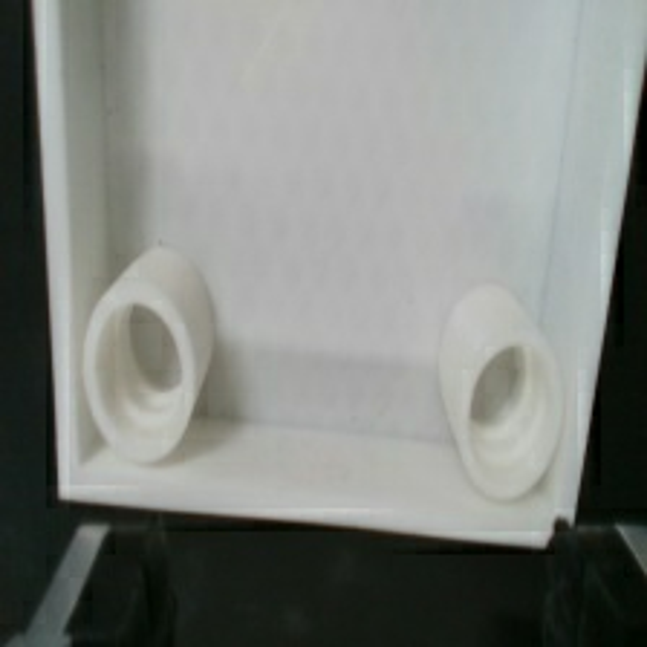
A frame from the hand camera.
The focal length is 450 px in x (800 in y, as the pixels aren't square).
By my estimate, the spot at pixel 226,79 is 15 centimetres from the camera.
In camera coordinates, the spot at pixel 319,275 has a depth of 16 centimetres.
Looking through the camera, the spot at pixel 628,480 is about 18 centimetres away.
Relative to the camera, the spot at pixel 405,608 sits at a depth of 19 centimetres.
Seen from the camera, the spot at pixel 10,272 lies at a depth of 16 centimetres.
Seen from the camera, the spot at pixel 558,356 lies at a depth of 15 centimetres.
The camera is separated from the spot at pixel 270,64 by 15 centimetres.
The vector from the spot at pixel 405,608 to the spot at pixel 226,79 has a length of 13 centimetres.
